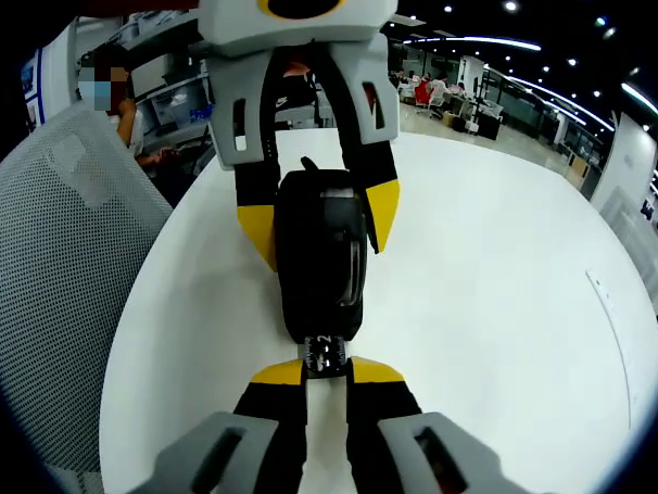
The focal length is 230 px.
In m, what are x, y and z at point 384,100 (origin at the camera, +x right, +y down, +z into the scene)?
(0.029, -0.075, 0.098)

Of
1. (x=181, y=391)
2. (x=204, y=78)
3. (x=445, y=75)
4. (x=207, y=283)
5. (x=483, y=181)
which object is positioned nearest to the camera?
(x=181, y=391)

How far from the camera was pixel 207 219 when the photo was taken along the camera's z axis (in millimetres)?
228

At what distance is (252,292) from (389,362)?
109 millimetres

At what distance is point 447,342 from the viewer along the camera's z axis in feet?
0.45

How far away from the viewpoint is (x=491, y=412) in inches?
3.71

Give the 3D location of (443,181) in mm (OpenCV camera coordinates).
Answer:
(172, -99, 306)

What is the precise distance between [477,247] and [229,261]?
0.801 ft

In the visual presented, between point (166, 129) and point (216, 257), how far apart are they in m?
1.26

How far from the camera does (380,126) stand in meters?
0.11

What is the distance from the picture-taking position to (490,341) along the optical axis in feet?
0.44

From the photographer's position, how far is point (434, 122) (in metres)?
3.81

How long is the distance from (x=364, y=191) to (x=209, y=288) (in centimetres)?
13.9

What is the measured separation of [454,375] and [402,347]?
1.70 inches

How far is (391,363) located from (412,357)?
0.01 metres

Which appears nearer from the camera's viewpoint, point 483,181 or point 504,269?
point 504,269

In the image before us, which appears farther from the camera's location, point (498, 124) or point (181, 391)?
point (498, 124)

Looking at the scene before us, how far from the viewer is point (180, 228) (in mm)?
217

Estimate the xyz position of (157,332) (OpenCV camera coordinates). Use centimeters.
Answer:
(-13.2, 6.5, 13.1)

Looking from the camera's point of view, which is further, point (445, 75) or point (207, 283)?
point (445, 75)

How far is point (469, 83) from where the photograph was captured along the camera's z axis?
3.68 m

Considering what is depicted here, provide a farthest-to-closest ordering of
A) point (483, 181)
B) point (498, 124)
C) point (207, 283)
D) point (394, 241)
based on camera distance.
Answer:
point (498, 124) → point (483, 181) → point (394, 241) → point (207, 283)

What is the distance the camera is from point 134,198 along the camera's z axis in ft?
0.65
